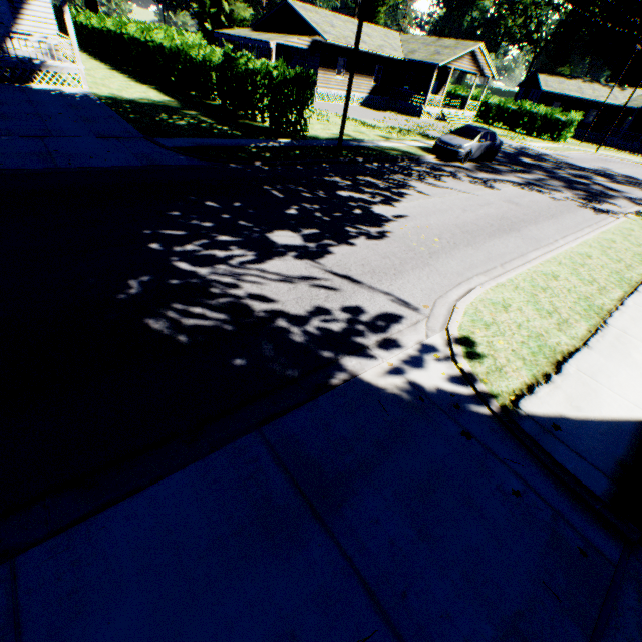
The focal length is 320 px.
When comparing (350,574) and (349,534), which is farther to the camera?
(349,534)

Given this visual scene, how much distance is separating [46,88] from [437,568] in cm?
2420

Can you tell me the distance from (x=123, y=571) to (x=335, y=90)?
3696 cm

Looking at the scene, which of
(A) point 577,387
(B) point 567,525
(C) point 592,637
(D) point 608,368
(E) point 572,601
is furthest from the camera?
(D) point 608,368

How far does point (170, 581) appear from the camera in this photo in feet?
8.17

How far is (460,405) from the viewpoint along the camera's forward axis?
433cm

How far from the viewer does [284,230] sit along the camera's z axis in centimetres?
774

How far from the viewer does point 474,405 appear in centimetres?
436

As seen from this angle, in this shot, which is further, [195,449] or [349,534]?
[195,449]

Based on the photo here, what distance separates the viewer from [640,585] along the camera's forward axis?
9.97 feet

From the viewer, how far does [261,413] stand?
3787 millimetres

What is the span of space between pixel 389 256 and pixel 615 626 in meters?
6.44

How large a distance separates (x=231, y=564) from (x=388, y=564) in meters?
1.34

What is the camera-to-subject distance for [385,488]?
330 cm

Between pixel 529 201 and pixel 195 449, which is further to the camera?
pixel 529 201

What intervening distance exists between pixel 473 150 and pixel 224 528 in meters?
20.8

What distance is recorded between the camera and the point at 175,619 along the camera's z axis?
2326mm

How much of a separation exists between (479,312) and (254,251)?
466 cm

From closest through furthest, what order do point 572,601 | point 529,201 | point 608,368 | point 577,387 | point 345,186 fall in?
point 572,601 < point 577,387 < point 608,368 < point 345,186 < point 529,201

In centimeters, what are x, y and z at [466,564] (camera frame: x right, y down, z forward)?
(132, 220, 291)

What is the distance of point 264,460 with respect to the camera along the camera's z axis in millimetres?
3352

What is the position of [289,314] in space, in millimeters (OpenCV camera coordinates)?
(-522, -108, 5305)

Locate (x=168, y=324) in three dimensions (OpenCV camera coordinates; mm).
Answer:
(-2236, 51, 4691)
